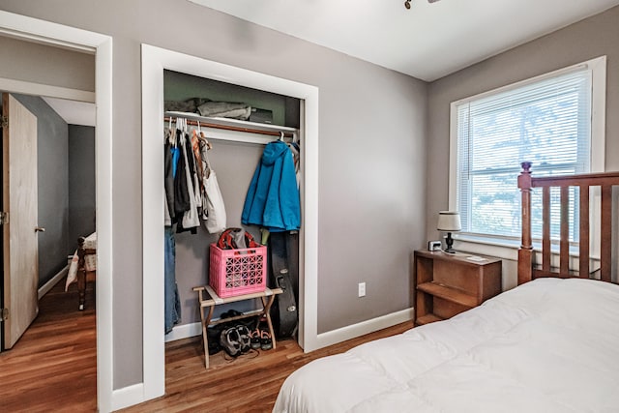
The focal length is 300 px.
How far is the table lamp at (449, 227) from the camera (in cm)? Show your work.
Endpoints: (448, 210), (448, 253)
Real size ≈ 36.3 cm
Size in the image = 253 - 210 = 43 px
Depth = focal length * real size / size in the image = 300 * 36.3 / 43 = 253.3 cm
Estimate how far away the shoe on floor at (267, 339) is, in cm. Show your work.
Endpoints: (264, 330), (265, 350)
Real size ≈ 16.5 cm
Size in the image = sqrt((265 - 264)^2 + (350 - 330)^2) = 20 px
Depth = focal length * real size / size in the image = 300 * 16.5 / 20 = 247.5 cm
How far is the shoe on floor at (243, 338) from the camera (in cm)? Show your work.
Endpoints: (242, 324), (246, 351)
Real size ≈ 21.3 cm
Size in the image = sqrt((246 - 242)^2 + (351 - 324)^2) = 27 px
Depth = focal length * real size / size in the image = 300 * 21.3 / 27 = 236.7 cm
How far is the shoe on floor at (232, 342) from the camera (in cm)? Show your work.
Endpoints: (233, 326), (233, 357)
Real size ≈ 23.3 cm
Size in the image = 357 - 326 = 31 px
Depth = focal length * real size / size in the image = 300 * 23.3 / 31 = 225.5 cm
